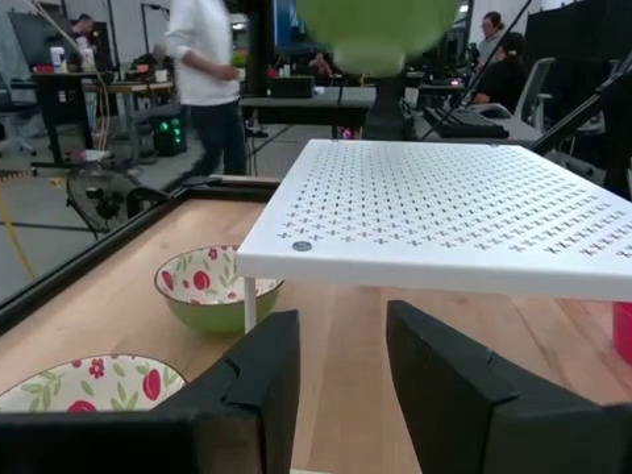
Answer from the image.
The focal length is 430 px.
<question>Depth order question: does pixel (314, 170) come after pixel (104, 198) going away from the camera? Return JSON.</question>
<answer>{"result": false}</answer>
<question>am i right that pixel (199, 182) is further from camera than pixel (323, 390)
Return JSON.</question>
<answer>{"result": true}</answer>
<question>Pixel (102, 369) or pixel (167, 109), farther from camera? Return JSON.</question>
<answer>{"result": "pixel (167, 109)"}</answer>
<question>What's the length of the vector from pixel (167, 109) to pixel (323, 390)? Use cm. Return JSON.</question>
<answer>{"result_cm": 550.2}</answer>
<question>How far does the camera sit from pixel (149, 119)? Use cm. Return JSON.</question>
<answer>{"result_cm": 508.2}</answer>
<question>I'm wondering how far pixel (314, 170) is from pixel (104, 198). Use cm. Return JSON.</question>
<answer>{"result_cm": 240.4}</answer>
